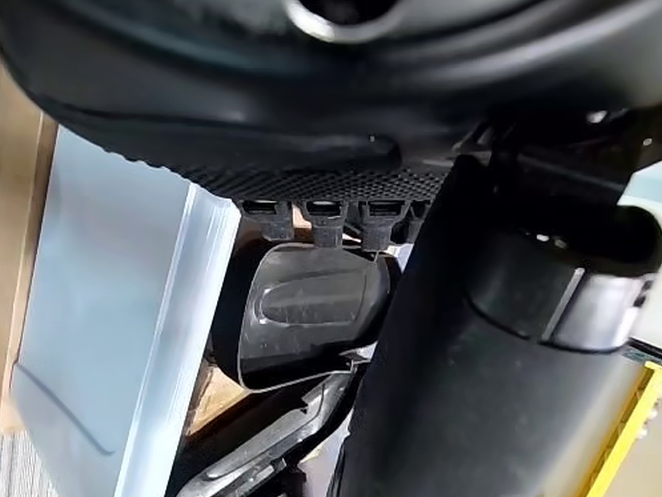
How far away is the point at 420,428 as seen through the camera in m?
0.064

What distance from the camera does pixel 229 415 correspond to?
404mm

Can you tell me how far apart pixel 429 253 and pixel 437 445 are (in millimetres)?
32

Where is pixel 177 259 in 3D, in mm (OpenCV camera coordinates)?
(-101, 8, 276)

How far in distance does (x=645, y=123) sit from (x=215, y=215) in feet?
0.755

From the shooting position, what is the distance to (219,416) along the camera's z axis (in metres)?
0.395

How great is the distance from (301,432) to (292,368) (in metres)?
0.118

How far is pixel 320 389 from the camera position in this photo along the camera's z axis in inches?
18.03

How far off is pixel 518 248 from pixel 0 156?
0.581 meters

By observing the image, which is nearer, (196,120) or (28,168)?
(196,120)

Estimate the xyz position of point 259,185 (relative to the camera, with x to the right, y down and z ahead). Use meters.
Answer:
(-0.016, -0.014, 0.096)

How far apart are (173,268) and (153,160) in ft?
0.727

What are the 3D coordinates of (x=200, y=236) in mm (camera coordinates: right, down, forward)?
(-81, -6, 263)

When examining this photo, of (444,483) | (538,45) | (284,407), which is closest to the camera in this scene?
(538,45)

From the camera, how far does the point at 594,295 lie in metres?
0.049

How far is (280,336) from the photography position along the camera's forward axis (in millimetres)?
373

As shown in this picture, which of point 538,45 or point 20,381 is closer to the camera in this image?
point 538,45

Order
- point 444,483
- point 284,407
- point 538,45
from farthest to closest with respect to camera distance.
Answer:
1. point 284,407
2. point 444,483
3. point 538,45

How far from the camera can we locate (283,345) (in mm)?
377

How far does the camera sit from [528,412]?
0.192ft

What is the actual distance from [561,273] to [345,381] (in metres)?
0.475

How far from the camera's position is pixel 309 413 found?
456 millimetres

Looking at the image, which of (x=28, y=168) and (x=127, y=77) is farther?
(x=28, y=168)
